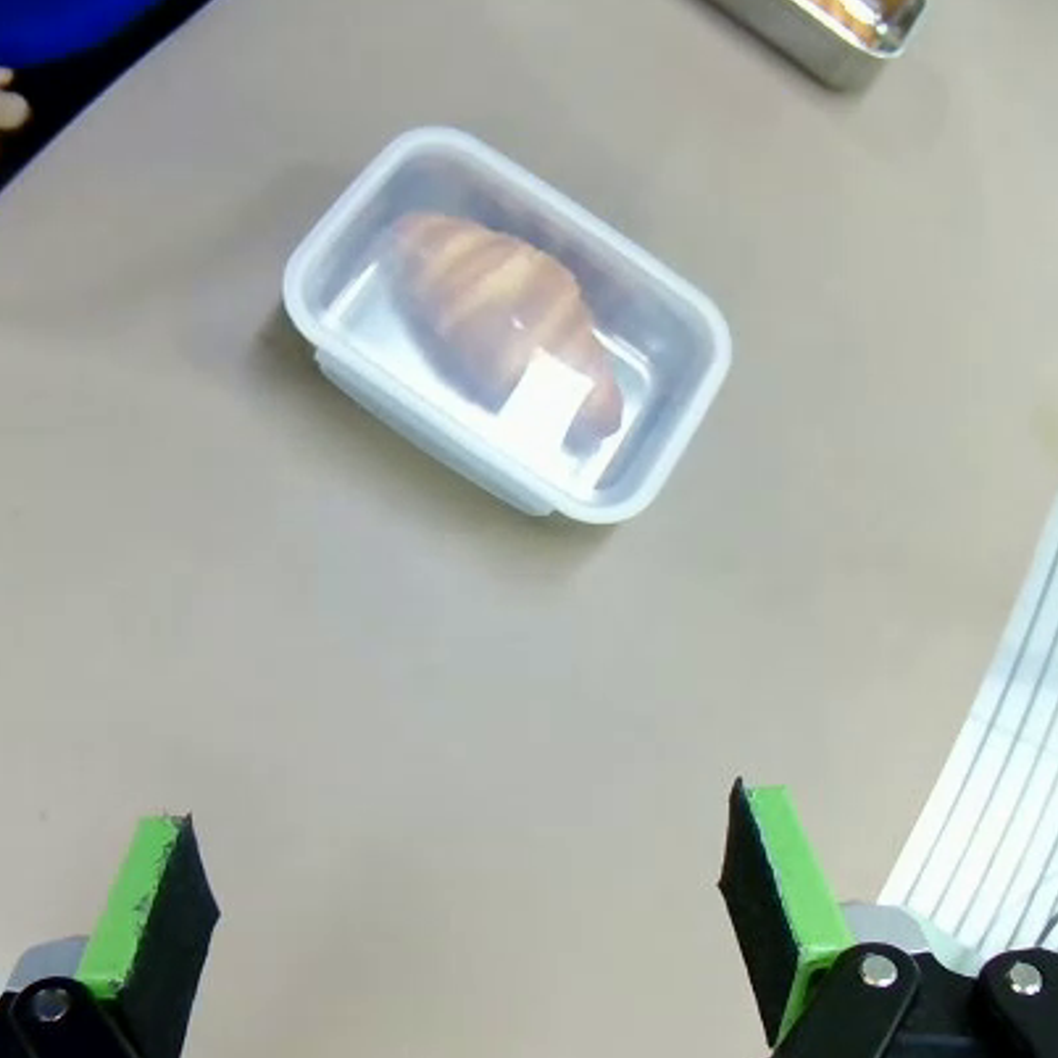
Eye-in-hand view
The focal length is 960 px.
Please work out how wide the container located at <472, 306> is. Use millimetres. 138 millimetres.
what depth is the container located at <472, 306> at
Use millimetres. 439 millimetres.
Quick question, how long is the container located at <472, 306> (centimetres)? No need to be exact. 20 centimetres.
